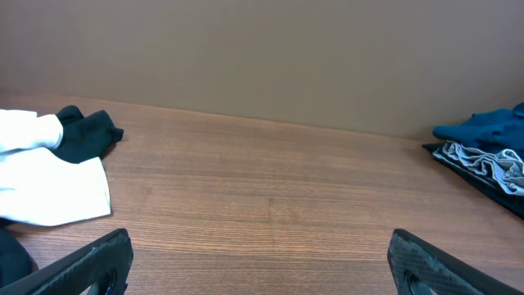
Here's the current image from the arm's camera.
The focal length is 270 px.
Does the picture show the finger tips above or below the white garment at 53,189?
below
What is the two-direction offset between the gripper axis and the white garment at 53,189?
left 24.5 cm, down 10.7 cm
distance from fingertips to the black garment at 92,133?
42.2 cm
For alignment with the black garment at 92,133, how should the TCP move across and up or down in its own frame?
left 27.0 cm, down 9.1 cm
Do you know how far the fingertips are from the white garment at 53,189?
32.5 cm
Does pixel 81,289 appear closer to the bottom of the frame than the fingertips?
yes
